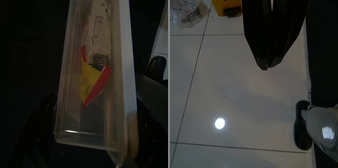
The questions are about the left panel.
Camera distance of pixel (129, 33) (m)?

0.114 meters

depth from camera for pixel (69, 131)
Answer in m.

0.111 meters

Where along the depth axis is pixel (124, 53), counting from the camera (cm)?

10.4 centimeters

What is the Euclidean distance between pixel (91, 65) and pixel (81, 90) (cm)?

2.5 centimeters

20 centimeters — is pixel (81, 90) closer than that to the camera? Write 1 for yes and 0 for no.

1

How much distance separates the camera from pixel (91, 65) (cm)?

13.3 centimeters

